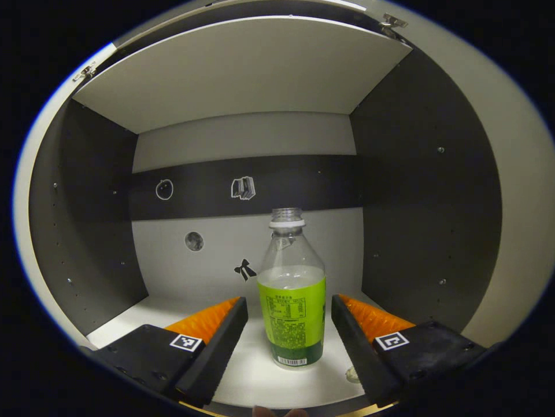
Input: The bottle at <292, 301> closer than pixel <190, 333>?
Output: no
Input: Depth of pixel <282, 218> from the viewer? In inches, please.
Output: 6.4 in
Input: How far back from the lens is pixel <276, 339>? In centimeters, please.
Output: 14.1 cm
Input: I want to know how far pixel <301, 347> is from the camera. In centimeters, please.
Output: 13.3 cm
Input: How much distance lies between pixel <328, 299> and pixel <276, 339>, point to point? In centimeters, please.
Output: 22.3 cm
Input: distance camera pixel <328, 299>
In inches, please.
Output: 12.9 in
